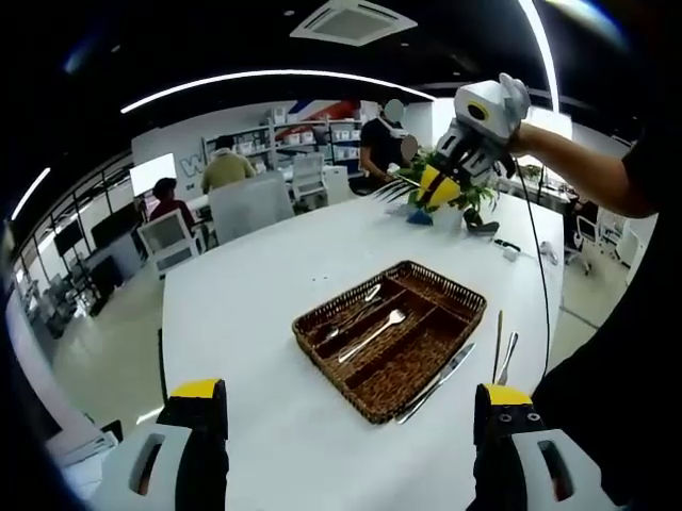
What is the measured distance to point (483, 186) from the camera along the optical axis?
753mm

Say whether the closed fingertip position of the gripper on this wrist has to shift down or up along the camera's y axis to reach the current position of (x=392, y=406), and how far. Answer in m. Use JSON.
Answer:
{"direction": "down", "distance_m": 0.128}

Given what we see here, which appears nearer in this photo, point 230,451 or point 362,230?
point 230,451

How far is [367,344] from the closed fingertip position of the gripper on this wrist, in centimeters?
31.4

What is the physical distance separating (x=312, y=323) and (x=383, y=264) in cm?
31.2

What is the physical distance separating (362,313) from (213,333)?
37.5 cm

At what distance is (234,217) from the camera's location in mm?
1049

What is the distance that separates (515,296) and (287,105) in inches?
230.41

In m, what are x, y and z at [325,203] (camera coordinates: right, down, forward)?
(-0.438, -1.105, 3.206)

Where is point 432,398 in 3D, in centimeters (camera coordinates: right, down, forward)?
(12.9, 20.2, 32.3)

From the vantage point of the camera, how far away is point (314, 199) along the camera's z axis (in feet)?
10.526

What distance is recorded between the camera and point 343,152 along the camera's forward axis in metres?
5.096

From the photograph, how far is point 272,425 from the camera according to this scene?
11.59 inches

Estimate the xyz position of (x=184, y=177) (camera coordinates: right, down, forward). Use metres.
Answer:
(-3.795, -2.254, 3.579)

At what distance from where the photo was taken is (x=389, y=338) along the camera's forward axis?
438mm

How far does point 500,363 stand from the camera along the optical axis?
1.164 ft

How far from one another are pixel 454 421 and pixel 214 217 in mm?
1271

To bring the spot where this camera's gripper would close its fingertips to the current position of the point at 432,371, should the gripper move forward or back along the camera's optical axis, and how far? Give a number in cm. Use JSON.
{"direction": "forward", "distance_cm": 19.9}

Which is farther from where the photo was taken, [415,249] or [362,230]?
[362,230]

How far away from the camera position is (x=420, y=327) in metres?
0.423

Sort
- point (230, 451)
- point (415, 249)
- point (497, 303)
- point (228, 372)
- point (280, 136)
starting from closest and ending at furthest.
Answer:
point (230, 451)
point (228, 372)
point (497, 303)
point (415, 249)
point (280, 136)

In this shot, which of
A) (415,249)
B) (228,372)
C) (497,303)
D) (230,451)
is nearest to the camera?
(230,451)

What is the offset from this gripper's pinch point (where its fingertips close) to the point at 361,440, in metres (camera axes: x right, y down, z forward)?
(0.013, 0.193, 0.151)

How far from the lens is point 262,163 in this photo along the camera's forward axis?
4485 mm

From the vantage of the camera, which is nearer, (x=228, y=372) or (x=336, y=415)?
(x=336, y=415)

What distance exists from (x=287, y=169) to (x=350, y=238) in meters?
2.991

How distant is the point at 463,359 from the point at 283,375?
34.3 cm
